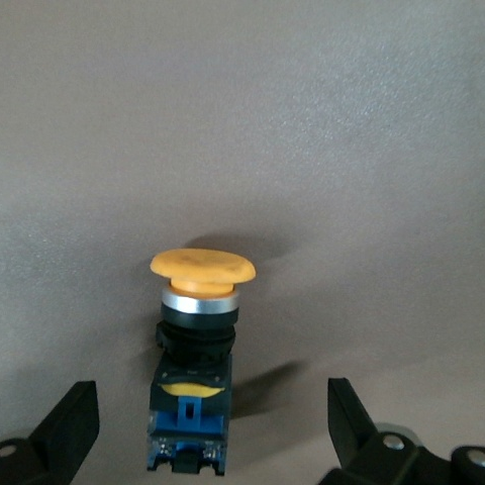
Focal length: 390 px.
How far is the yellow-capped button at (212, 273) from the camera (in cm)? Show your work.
Real size ~ 3.7 cm
Edge pixels: (156, 273), (255, 273)
Apparent size = 255 - 156 = 99 px
Depth = focal length * real size / apparent size = 390 * 3.7 / 99 = 14.6 cm
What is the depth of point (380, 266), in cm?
16.5
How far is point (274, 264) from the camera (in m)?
0.165
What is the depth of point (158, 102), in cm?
15.6
